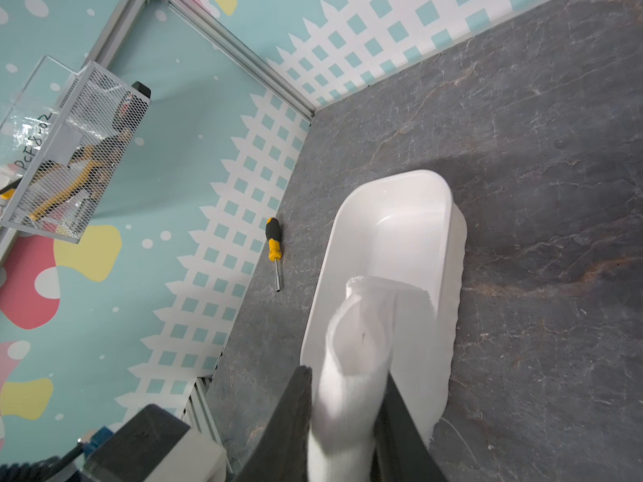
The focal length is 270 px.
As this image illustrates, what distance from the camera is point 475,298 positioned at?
10.18 inches

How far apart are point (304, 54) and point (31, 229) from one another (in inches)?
22.58

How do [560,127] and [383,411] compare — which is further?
[560,127]

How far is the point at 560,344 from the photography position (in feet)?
0.656

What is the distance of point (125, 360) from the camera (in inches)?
24.39

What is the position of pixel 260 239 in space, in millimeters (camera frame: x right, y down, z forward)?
(-168, -5, 761)

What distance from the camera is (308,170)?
0.638m

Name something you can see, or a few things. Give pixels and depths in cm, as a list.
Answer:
- tray [404, 233]: 34.7 cm

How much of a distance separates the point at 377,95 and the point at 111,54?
0.516 meters

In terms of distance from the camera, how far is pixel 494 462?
0.685ft

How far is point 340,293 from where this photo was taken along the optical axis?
356 mm

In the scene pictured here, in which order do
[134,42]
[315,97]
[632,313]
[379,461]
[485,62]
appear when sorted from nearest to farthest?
[379,461] → [632,313] → [485,62] → [134,42] → [315,97]

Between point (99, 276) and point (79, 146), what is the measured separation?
0.867ft

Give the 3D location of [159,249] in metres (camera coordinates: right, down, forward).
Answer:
(-0.363, 0.016, 0.632)

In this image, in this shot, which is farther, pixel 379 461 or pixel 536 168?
pixel 536 168

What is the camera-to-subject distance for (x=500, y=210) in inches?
10.50

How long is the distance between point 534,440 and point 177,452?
23.8 centimetres

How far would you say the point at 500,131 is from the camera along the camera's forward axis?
0.968 ft
